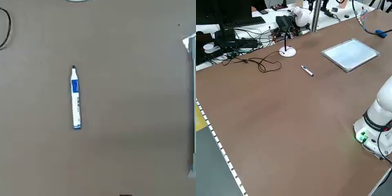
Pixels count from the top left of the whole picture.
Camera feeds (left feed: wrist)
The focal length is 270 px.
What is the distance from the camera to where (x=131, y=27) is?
1.897ft

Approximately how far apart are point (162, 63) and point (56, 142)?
0.28 metres

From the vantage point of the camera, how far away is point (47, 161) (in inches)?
22.68

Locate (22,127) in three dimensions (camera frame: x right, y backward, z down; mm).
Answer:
(-166, -566, 66)

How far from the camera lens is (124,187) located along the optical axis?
598mm

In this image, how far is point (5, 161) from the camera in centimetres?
56.6

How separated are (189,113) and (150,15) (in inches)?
8.81

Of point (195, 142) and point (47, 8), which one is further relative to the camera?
point (195, 142)

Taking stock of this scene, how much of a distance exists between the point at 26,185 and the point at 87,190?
0.14 meters

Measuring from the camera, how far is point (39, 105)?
1.862 ft

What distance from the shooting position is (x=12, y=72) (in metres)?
0.56

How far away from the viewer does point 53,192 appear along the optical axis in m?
0.58

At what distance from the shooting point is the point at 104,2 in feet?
1.87

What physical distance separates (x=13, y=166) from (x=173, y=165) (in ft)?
1.17

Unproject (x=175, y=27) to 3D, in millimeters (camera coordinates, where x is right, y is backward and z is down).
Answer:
(159, -588, -147)
